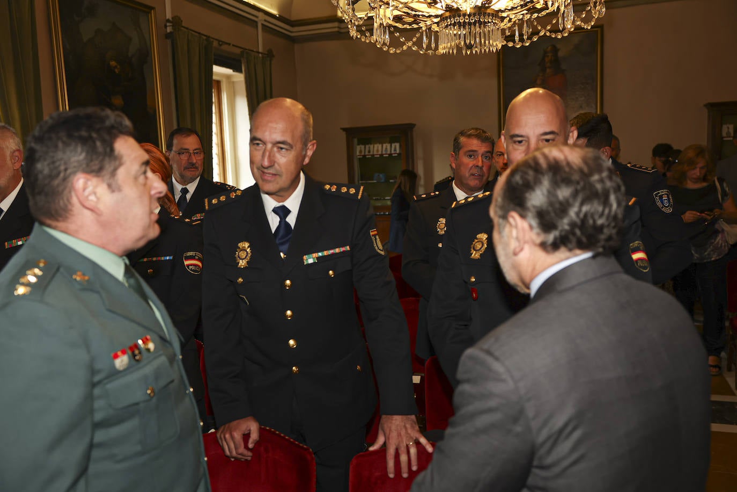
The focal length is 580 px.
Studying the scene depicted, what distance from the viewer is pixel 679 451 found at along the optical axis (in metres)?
0.97

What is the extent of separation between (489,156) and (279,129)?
1748 millimetres

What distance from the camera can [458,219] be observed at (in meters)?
2.02

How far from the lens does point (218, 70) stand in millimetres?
7645

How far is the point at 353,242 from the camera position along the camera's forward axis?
204cm

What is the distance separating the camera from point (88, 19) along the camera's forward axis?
5355mm

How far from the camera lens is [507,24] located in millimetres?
5059

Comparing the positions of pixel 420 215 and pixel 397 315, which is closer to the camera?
pixel 397 315

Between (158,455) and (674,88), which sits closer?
(158,455)

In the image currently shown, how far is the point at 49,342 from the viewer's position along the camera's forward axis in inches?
39.6

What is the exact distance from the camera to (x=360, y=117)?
31.0ft

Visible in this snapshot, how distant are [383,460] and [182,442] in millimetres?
609

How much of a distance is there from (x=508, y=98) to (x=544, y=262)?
321 inches

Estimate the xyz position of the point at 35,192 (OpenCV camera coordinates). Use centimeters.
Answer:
(-65, -10, 112)

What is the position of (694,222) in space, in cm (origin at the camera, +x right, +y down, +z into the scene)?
(266, -19, 470)

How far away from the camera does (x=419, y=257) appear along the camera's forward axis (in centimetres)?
330

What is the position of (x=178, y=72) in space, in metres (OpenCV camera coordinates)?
(-2.11, -1.92, 6.42)

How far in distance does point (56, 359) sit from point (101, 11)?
17.8ft

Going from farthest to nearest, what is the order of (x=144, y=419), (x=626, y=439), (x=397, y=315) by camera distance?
(x=397, y=315)
(x=144, y=419)
(x=626, y=439)

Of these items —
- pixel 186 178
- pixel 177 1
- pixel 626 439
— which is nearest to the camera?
pixel 626 439

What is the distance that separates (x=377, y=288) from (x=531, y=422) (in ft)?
3.62

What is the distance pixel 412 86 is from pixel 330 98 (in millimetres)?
1391

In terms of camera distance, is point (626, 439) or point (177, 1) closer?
point (626, 439)
